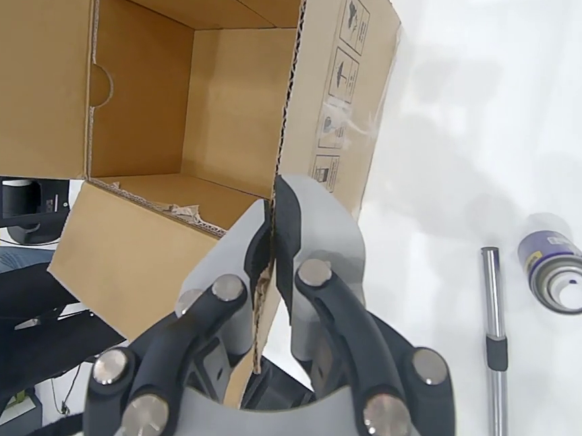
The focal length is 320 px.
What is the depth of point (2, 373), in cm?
76.2
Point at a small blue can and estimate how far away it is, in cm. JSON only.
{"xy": [560, 271], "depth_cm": 20.2}
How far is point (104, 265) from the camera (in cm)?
32.6
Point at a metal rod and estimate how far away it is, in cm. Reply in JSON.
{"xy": [493, 346], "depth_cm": 30.3}
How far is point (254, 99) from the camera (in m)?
0.43
